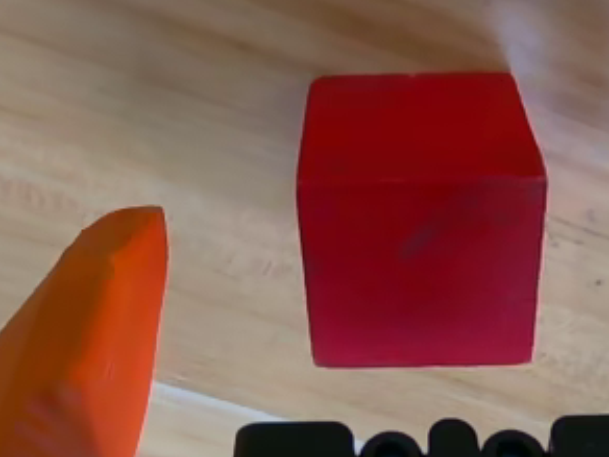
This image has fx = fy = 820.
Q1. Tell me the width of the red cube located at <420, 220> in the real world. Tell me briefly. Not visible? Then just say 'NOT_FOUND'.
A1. 3.9 cm or so.

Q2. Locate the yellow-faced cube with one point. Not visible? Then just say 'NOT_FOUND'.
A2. NOT_FOUND

